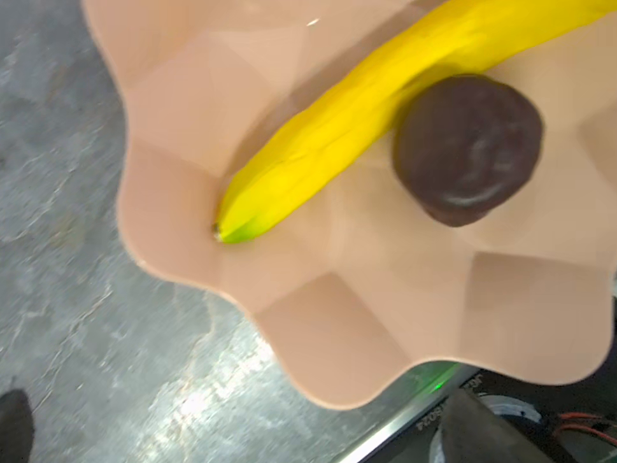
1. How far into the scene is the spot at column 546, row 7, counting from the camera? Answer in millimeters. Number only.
178
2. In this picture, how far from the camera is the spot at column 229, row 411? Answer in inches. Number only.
10.0
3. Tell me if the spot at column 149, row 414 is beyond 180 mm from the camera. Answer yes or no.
Yes.
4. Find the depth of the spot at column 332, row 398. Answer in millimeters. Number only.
182
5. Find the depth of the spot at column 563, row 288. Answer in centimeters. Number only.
20.1
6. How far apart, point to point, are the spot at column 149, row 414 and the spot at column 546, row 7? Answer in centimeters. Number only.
26.9
